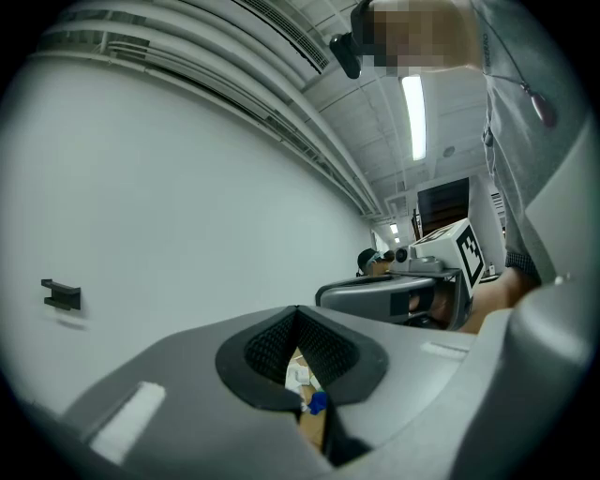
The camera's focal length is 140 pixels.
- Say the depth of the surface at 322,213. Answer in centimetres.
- 167.3 cm.
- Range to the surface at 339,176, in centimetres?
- 195.8 cm.
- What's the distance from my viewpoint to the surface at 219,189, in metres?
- 0.799 m.
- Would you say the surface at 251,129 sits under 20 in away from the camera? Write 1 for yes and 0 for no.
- 0
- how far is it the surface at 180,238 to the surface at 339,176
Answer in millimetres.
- 2041 mm.
